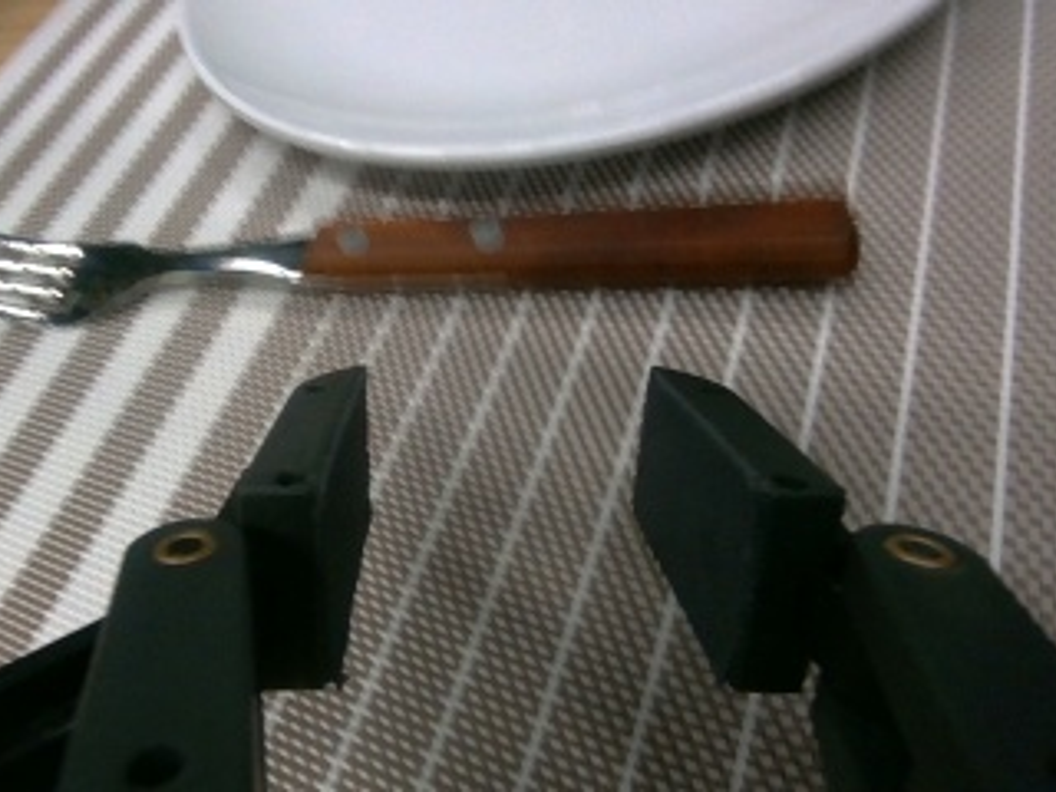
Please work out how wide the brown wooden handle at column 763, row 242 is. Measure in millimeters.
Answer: Close to 13 millimeters.
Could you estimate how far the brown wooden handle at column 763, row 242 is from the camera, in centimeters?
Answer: It's about 12.1 centimeters away.
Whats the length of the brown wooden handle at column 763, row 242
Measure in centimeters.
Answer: 10.0 centimeters.
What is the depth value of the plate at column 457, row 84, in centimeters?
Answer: It's roughly 16.9 centimeters from the lens.
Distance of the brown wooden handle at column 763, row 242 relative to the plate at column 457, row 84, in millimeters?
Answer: I get 84 millimeters.
